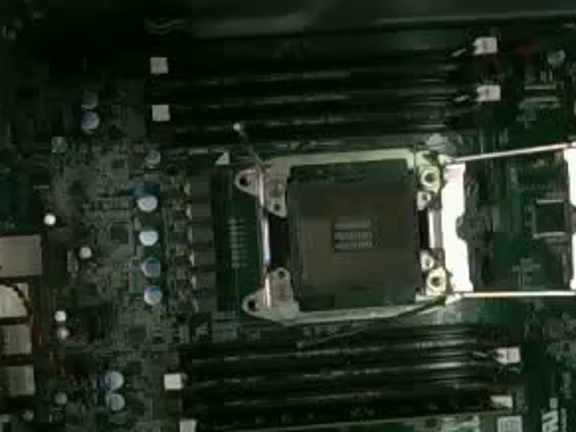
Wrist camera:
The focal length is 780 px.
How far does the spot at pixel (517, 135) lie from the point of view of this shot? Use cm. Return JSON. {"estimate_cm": 38.0}
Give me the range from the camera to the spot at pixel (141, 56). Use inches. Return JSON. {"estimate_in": 13.6}
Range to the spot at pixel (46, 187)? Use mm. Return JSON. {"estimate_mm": 339}
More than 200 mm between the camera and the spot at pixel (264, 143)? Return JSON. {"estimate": true}
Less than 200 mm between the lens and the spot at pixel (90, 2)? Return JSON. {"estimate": false}
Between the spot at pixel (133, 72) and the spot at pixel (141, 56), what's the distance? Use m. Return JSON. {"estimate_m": 0.008}
